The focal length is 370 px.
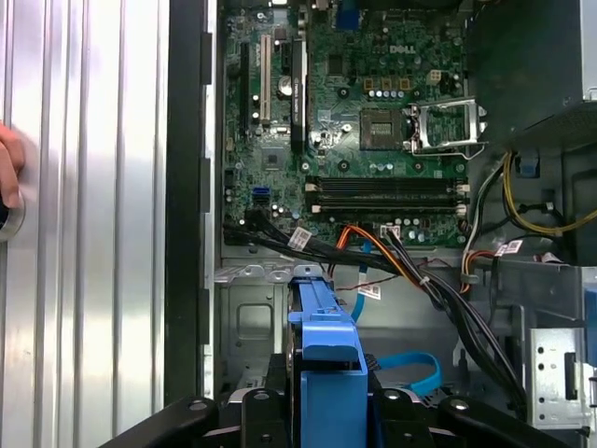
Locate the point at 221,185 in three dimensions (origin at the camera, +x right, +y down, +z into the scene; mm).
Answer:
(-73, -42, 363)

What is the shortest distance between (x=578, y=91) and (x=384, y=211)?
6.79 inches

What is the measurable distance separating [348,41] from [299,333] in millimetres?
335

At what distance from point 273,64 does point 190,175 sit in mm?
211

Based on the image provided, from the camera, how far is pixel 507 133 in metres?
0.32

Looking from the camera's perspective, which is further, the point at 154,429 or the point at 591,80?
the point at 591,80

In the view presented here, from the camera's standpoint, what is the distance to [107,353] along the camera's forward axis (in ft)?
1.24

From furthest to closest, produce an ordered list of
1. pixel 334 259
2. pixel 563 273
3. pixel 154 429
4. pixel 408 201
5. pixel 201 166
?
pixel 408 201 > pixel 334 259 > pixel 563 273 > pixel 201 166 > pixel 154 429

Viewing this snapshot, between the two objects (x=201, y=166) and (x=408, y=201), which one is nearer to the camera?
(x=201, y=166)

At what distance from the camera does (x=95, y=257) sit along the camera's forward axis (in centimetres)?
38.2

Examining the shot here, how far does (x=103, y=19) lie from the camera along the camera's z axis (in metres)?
0.39

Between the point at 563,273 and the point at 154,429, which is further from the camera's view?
the point at 563,273

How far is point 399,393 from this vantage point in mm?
116

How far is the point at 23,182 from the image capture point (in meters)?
0.39

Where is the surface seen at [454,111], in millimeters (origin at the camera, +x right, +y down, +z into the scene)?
(162, -119, 376)

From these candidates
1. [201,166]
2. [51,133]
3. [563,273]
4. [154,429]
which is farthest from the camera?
[51,133]

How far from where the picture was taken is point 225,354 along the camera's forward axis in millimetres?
375

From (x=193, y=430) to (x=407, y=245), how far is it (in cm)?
30.4

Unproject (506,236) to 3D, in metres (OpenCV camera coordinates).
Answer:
(0.215, 0.009, 0.376)

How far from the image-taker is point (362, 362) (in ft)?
0.40

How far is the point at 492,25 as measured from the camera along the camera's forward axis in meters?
0.34

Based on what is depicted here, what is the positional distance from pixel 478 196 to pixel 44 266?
0.45 meters

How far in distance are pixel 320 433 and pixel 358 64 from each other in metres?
0.35
